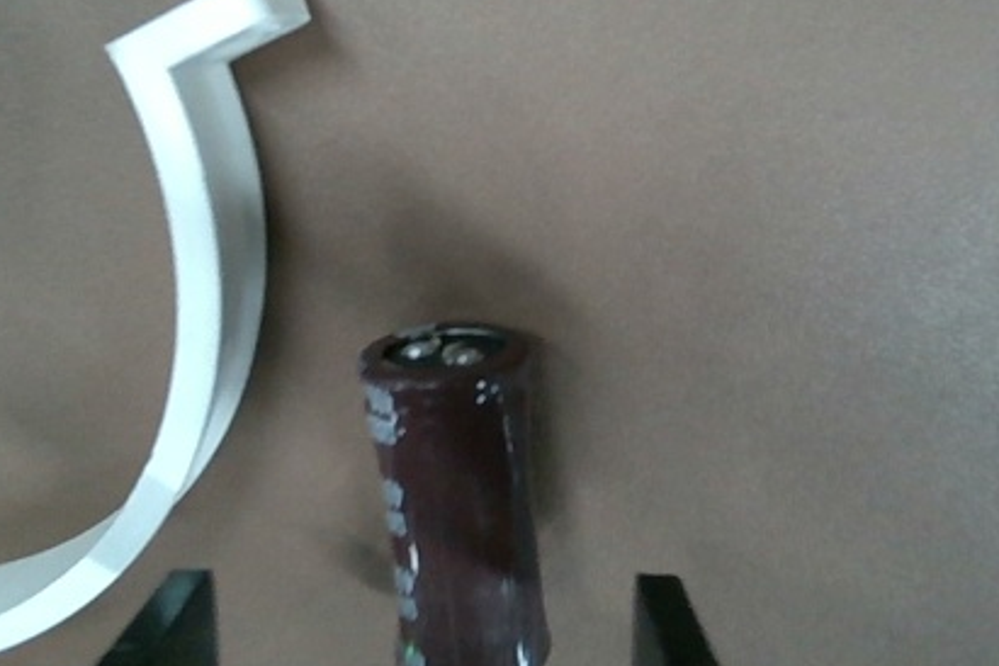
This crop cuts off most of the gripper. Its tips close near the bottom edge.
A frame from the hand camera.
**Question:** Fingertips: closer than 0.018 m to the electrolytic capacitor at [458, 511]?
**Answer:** no

